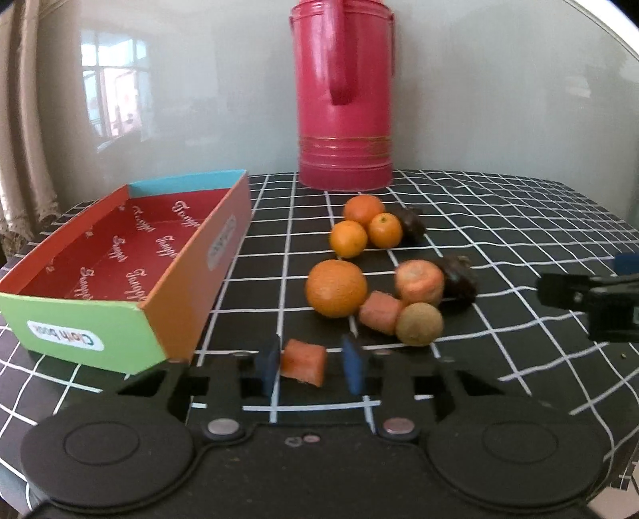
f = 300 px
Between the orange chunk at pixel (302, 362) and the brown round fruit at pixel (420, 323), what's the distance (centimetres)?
6.9 centimetres
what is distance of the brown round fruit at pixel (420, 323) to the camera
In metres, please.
0.157 metres
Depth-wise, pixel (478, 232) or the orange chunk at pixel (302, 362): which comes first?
The orange chunk at pixel (302, 362)
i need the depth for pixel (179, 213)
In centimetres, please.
33.5 centimetres
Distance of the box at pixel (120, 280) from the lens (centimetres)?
23.2 centimetres
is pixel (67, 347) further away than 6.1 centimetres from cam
Yep
